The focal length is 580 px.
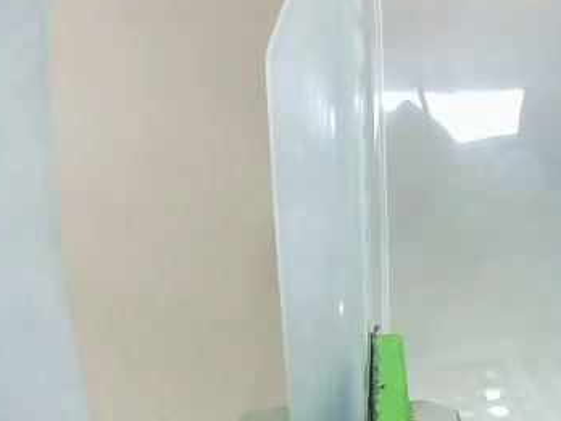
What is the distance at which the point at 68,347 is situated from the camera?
5.105 ft

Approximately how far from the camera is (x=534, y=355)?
0.217 meters

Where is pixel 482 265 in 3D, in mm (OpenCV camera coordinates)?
(78, 22, 217)

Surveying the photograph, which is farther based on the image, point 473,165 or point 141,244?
point 141,244

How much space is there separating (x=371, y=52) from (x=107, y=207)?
16.1 centimetres

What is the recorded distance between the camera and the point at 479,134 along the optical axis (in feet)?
0.681

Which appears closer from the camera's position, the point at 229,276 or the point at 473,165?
the point at 473,165

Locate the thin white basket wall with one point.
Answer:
(326, 208)

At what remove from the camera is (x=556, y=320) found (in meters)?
0.213

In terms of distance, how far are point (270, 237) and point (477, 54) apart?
0.120 m

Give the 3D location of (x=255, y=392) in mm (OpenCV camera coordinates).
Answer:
(-14, 91, 285)

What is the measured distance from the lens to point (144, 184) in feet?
0.925

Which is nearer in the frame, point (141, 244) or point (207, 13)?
point (207, 13)

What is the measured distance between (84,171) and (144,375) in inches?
4.52

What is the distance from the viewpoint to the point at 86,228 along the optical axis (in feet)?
0.994

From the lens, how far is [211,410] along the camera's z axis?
0.298m

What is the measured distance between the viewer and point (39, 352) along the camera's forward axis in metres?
1.611

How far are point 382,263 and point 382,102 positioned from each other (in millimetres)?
62
